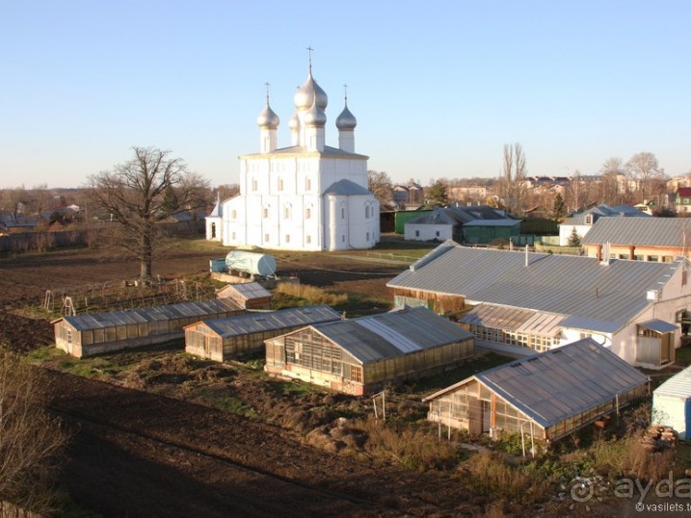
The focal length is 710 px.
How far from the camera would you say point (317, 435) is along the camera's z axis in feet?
58.9

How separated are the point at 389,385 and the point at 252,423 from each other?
186 inches

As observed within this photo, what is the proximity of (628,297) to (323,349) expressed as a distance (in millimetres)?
11527

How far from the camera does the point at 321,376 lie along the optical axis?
23.0 metres

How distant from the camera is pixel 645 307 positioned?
81.0ft

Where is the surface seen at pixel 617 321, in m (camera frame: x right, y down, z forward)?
(9.19, 2.10, 24.02)

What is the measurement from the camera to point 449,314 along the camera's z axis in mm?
28540

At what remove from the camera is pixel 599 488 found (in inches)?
579

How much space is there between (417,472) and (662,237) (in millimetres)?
33826

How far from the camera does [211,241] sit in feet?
240

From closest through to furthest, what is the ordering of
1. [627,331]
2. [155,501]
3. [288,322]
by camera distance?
[155,501] → [627,331] → [288,322]

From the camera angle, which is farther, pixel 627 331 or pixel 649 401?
pixel 627 331

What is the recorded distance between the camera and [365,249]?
62732 mm

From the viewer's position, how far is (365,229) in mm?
64044

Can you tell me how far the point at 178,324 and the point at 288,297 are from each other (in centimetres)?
880

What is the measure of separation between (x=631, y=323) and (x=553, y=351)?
18.0 ft

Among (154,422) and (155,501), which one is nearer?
(155,501)

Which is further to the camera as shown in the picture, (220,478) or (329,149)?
(329,149)

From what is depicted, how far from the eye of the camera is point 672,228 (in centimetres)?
4404

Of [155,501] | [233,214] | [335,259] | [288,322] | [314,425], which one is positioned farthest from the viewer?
[233,214]

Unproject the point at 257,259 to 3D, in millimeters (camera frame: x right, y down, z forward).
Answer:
(-5378, 29, 43858)

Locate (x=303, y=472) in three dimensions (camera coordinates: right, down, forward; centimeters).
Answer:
(-95, 478, 1601)

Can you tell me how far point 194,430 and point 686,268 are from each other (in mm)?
19470
